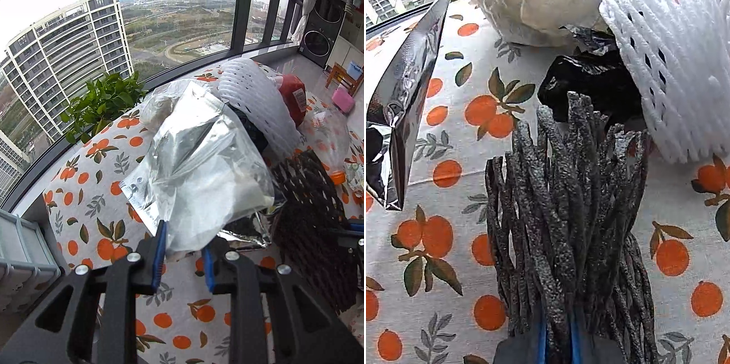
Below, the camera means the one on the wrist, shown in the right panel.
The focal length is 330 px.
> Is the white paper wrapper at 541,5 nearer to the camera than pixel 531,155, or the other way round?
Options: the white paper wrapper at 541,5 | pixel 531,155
pixel 531,155
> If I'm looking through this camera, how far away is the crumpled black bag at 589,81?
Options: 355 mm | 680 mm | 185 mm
185 mm
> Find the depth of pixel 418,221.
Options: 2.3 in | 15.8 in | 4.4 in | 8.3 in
8.3 in
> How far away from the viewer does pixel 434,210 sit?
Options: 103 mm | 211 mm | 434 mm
211 mm
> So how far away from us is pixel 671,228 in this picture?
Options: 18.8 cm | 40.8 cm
18.8 cm
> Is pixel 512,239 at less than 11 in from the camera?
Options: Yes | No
Yes
